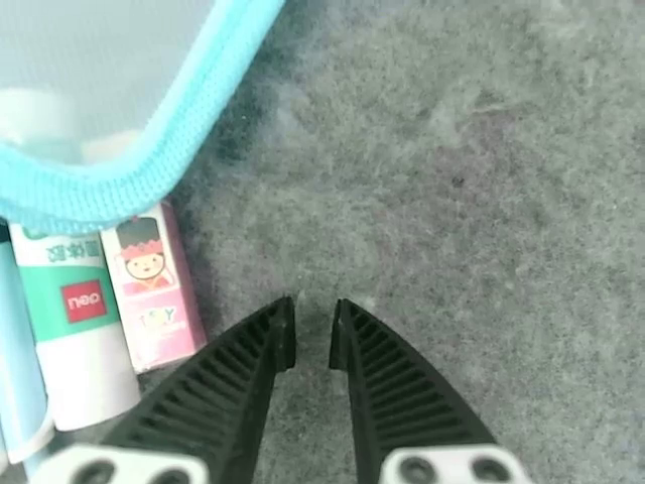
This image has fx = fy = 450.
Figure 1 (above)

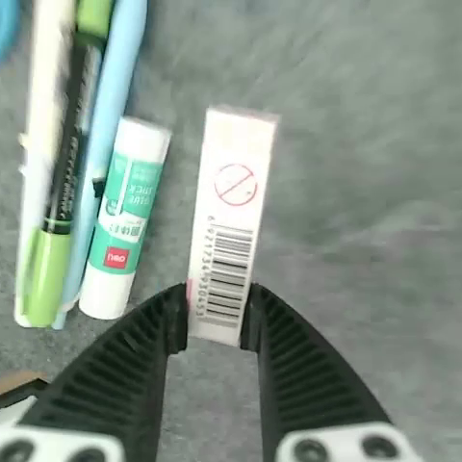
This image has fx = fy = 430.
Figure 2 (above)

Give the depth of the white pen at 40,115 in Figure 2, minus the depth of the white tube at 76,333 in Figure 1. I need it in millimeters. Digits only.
47

